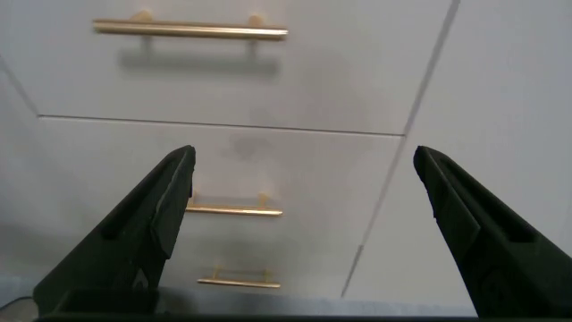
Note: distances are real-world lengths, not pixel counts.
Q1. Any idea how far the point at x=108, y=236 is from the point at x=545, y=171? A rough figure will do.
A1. 40 centimeters

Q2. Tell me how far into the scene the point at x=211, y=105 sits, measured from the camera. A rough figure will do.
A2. It's about 27 centimeters away.

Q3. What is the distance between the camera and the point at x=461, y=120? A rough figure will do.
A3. Around 27 centimeters.

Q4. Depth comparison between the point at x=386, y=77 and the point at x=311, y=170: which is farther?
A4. Farther: the point at x=311, y=170

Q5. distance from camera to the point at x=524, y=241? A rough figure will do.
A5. 8 centimeters, roughly.

